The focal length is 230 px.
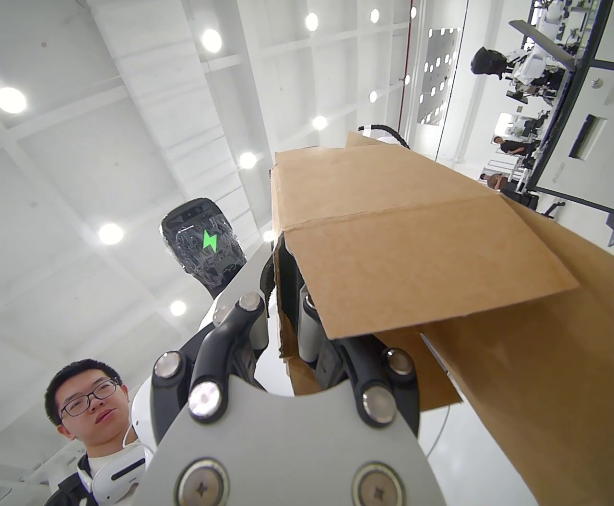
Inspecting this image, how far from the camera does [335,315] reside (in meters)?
0.081

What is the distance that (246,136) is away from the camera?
4.233 metres

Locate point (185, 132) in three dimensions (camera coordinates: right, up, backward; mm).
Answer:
(-1545, 1557, -3106)

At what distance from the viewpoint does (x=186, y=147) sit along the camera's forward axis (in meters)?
3.182

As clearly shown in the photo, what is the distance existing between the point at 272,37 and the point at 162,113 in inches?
101.33

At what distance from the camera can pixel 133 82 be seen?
2.505 meters

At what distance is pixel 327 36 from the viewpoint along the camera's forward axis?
4.447 m

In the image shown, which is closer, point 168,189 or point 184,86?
point 184,86

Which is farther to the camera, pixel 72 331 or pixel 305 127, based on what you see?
pixel 305 127

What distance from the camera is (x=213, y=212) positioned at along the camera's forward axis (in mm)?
543

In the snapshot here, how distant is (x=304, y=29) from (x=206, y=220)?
551.6 cm

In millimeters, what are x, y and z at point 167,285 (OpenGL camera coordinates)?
(-2167, -649, -3808)

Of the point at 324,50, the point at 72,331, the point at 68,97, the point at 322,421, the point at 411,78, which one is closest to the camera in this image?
the point at 322,421

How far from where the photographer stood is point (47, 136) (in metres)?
2.315

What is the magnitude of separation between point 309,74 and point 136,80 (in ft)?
11.295

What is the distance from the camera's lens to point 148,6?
2323 mm

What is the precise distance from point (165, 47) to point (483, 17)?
758.5cm

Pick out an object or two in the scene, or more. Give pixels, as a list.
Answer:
- carton (408, 230)
